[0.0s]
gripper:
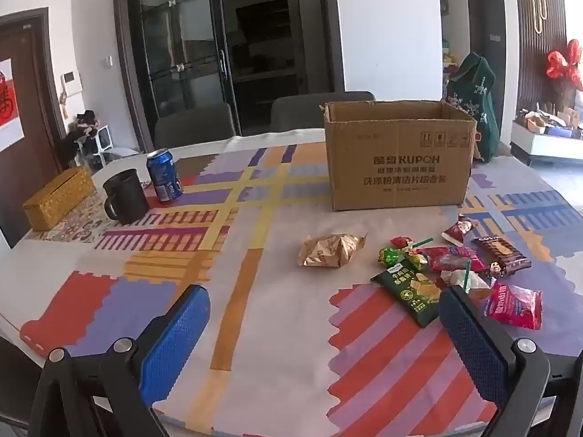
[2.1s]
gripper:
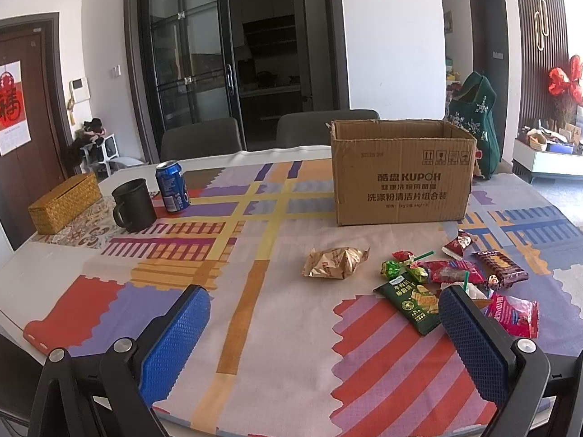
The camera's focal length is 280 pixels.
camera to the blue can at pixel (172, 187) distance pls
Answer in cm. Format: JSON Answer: {"estimate_cm": 53.5}
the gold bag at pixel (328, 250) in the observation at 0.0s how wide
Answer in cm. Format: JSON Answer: {"estimate_cm": 4.2}
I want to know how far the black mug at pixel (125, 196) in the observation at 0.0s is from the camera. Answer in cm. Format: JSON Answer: {"estimate_cm": 46.5}
